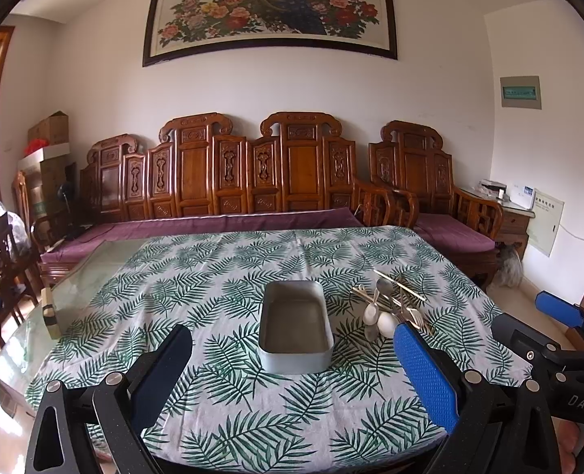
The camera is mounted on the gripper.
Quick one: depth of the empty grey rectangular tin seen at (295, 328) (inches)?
It's about 18.6 in away.
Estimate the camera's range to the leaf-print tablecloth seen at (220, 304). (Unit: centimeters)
The depth is 54.6 cm.
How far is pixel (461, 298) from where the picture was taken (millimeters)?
About 537 mm.
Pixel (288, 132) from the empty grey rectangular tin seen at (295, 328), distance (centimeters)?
134.8 cm
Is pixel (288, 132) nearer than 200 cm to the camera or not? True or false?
true
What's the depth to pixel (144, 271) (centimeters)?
I'd estimate 67.2 cm.
